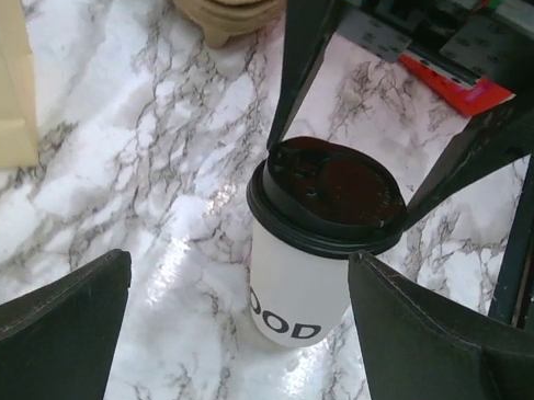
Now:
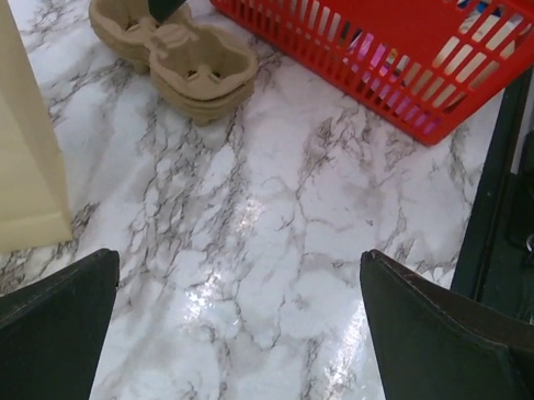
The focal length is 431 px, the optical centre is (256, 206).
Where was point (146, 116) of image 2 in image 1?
[147, 27]
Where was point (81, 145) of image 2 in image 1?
[60, 49]
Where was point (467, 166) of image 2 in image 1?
hidden
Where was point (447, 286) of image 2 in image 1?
[496, 271]
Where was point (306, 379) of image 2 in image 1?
[330, 371]
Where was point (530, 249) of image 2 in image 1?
out of view
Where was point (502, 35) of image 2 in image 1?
out of view
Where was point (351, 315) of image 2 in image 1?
hidden
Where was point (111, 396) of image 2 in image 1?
hidden
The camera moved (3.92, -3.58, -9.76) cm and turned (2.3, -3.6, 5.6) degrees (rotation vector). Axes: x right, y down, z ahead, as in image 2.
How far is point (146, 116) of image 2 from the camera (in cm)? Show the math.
In image 1: (147, 27)
Lens distortion: small
Corrected for the turn = (147, 27) rotated by (-2.3, 3.6, -5.6) degrees = (161, 59)
Shift in y = 59 - 116 = -57 px
Pixels from centre = 59 - 206 = -147 px
Depth = (focal length * move down - pixels from centre * move ahead) / shift = (431 * (-3.58) - (-147) * (-9.76)) / (-57) = (-1542.98 - 1434.72) / (-57) = -2977.7 / (-57) = 52.2 cm
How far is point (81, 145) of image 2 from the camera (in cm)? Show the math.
In image 1: (60, 49)
Lens distortion: small
Corrected for the turn = (60, 49) rotated by (-2.3, 3.6, -5.6) degrees = (81, 90)
Shift in y = 90 - 145 = -55 px
Pixels from centre = 90 - 206 = -116 px
Depth = (focal length * move down - pixels from centre * move ahead) / shift = (431 * (-3.58) - (-116) * (-9.76)) / (-55) = (-1542.98 - 1132.16) / (-55) = -2675.14 / (-55) = 48.6 cm
